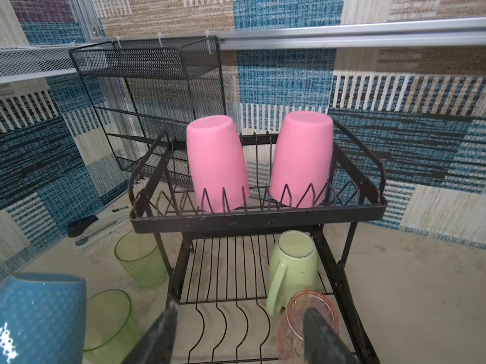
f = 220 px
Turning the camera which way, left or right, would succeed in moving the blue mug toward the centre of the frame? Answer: Left.
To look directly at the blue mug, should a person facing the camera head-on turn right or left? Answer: Right.
